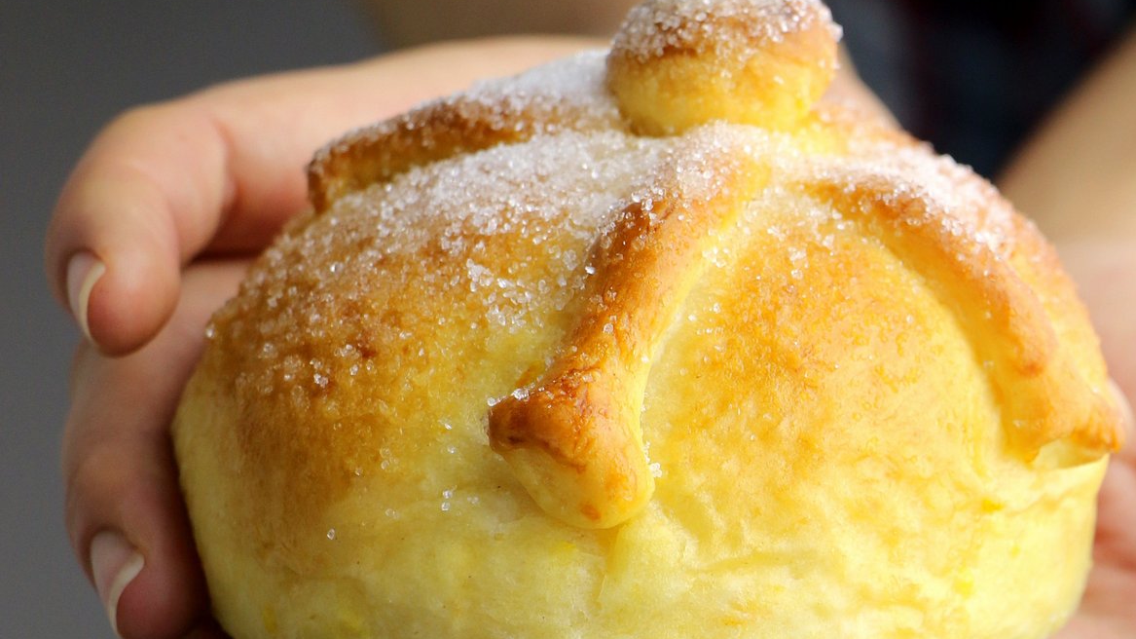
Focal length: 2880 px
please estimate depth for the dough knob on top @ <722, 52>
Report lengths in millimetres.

around 369 millimetres

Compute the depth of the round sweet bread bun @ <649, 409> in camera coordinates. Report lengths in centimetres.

around 34.5 centimetres

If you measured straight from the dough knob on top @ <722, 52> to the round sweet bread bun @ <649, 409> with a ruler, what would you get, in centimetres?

around 5.0 centimetres

